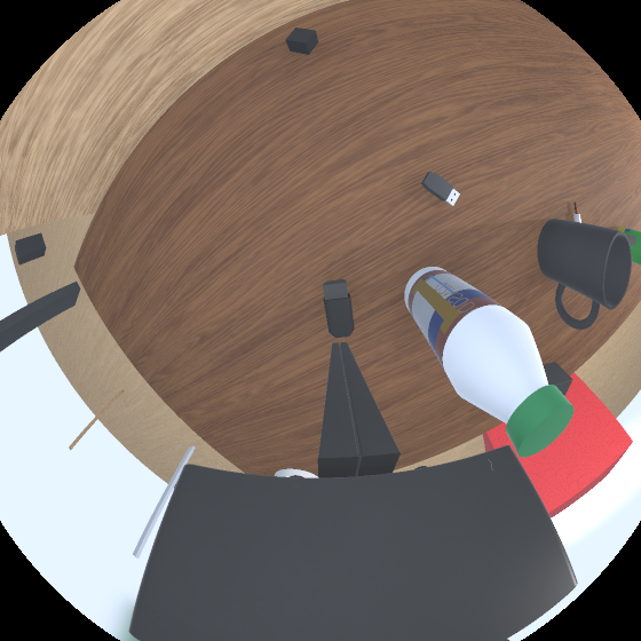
<question>Let me know whether the plug at (338, 308) is farther from the camera than 0.11 metres.</question>
<answer>yes</answer>
<question>Give the depth of the spot at pixel (222, 348) relative to the camera. I need it in metres.</question>
<answer>0.259 metres</answer>
<question>What's the distance from my viewpoint to the spot at pixel (207, 110), in metres?</question>
<answer>0.149 metres</answer>
<question>The mug at (569, 268) is how far from the camera, in metres?</question>
<answer>0.127 metres</answer>
